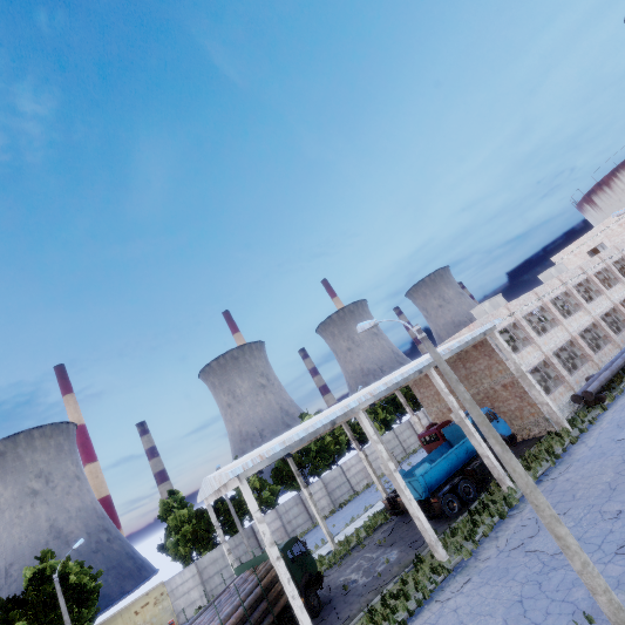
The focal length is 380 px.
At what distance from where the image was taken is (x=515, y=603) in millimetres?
12867

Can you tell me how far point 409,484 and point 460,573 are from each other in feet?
22.6

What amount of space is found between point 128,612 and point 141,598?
127cm

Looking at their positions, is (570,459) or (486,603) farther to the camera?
(570,459)

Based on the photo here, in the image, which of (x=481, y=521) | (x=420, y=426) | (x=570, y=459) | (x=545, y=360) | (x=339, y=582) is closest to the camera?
(x=481, y=521)

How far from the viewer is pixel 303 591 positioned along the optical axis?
19988 millimetres

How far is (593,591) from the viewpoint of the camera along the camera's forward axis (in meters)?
9.80

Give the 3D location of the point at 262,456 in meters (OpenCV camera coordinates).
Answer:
(-2.27, 6.37, 16.83)

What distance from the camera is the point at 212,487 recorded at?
2022cm

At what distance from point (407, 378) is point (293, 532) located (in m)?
27.7

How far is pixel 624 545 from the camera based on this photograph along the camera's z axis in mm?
12532

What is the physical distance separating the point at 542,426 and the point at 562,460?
6.14m

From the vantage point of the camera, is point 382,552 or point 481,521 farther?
point 382,552

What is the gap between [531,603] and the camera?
12.5 m

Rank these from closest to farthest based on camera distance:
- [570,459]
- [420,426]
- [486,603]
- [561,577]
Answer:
[561,577] → [486,603] → [570,459] → [420,426]

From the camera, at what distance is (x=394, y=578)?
19.3 metres

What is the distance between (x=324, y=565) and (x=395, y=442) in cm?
2439

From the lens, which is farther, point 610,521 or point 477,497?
point 477,497

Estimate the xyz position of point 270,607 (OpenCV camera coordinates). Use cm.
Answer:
(-196, 1346, 1750)

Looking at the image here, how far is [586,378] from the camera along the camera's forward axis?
29965 millimetres

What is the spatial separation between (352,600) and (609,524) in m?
12.5

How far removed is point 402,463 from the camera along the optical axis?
152ft

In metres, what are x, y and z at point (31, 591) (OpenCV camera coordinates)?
(-22.09, 21.78, 29.36)
